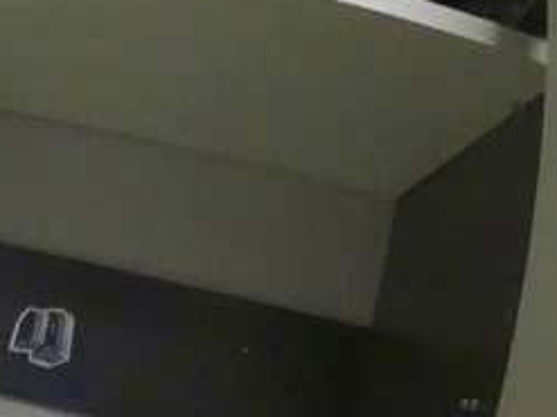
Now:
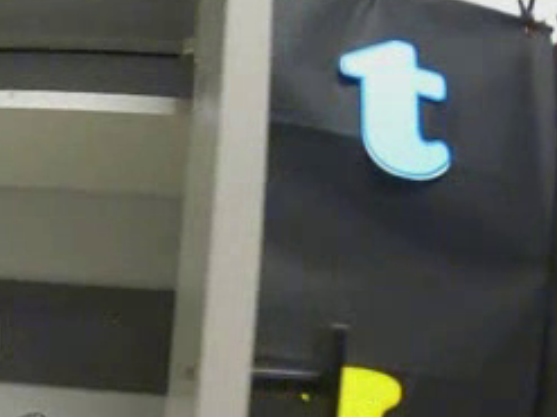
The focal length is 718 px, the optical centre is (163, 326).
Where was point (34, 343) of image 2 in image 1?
[119, 362]
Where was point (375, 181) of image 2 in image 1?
hidden
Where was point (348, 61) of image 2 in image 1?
hidden
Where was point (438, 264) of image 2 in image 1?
out of view
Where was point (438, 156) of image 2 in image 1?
out of view
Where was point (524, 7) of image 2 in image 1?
out of view
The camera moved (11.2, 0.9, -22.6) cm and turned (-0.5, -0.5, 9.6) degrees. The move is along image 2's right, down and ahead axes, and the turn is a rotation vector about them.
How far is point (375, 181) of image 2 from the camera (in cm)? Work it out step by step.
In image 1: hidden, so can't triangulate
Depth by eye ≈ 105.4 cm
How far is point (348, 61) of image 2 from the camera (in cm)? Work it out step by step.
In image 1: hidden, so can't triangulate
Depth by eye ≈ 106.7 cm
